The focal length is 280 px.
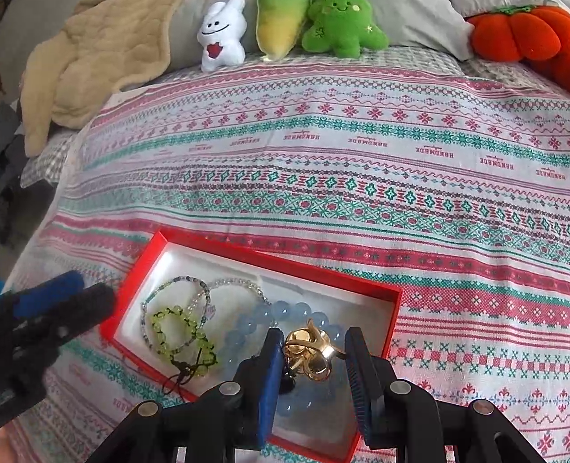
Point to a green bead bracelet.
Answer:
(171, 325)

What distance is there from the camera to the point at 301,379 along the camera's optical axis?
12.6cm

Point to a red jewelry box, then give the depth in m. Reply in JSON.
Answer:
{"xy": [144, 269], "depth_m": 0.190}

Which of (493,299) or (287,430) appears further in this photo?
(493,299)

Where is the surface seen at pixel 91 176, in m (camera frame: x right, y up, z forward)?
(-0.338, 0.106, 0.390)

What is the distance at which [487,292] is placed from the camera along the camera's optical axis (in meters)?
0.153

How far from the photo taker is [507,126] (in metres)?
0.235

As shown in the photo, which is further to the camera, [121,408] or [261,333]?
[121,408]

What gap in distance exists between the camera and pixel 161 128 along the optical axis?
1.302ft

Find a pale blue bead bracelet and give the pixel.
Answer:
(247,327)

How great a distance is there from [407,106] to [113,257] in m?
0.366

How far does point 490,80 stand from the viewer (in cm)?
26.4

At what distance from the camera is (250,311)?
0.159 meters

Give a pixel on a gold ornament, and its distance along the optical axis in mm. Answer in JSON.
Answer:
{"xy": [310, 350], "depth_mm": 123}

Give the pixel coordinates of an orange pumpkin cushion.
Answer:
(525, 36)

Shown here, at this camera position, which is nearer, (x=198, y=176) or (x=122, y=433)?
(x=122, y=433)

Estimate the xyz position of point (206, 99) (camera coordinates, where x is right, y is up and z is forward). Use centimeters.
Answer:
(-12.5, 20.8, 38.6)

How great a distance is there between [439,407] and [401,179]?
214mm

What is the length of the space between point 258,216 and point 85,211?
0.310 m

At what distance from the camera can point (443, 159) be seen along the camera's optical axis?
0.243 metres

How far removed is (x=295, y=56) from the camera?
501 millimetres

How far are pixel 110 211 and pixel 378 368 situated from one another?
0.359 meters

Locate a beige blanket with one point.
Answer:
[103,54]
